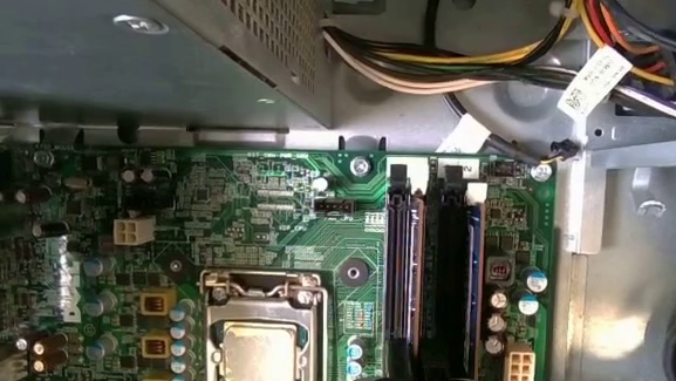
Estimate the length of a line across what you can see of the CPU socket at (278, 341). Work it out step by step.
Real span ≈ 5.0 cm
Opposite edges: (206, 346), (325, 339)
Apparent span = sqrt((325 - 206)^2 + (346 - 339)^2) = 119 px
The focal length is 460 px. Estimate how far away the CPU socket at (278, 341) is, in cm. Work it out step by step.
Distance = focal length * real span / apparent span = 460 * 5.0 / 119 = 19.3 cm
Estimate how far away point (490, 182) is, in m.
0.186
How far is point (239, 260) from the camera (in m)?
0.193
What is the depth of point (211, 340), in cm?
19.1
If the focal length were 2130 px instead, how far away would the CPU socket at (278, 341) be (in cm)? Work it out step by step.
Distance = focal length * real span / apparent span = 2130 * 5.0 / 119 = 89.5 cm
